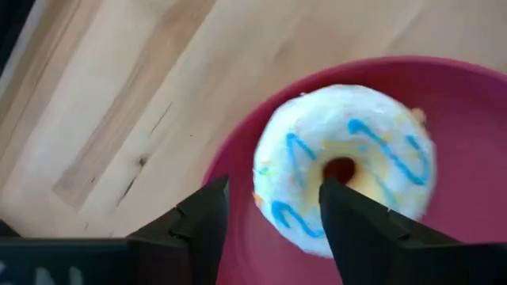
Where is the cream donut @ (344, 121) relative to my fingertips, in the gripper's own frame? 27 mm to the right, then 28 mm up, then 7 mm forward.
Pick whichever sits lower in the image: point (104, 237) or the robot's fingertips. Point (104, 237).
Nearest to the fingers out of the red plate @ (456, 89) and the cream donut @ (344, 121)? The cream donut.
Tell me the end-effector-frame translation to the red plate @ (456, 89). 83 mm to the right, then 39 mm up, then 22 mm forward.
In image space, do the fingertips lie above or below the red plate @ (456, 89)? Below.
